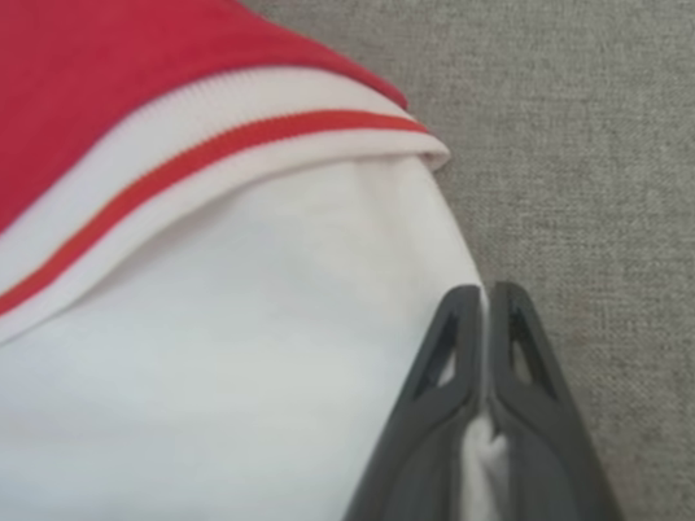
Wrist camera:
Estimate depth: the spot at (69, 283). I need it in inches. about 4.7 in
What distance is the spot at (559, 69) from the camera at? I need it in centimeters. about 13.7 cm
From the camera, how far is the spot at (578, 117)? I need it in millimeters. about 127 mm
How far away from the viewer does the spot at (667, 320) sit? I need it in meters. about 0.096 m
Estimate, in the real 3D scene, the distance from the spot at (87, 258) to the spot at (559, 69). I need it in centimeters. about 10.0 cm
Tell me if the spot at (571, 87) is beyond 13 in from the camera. no
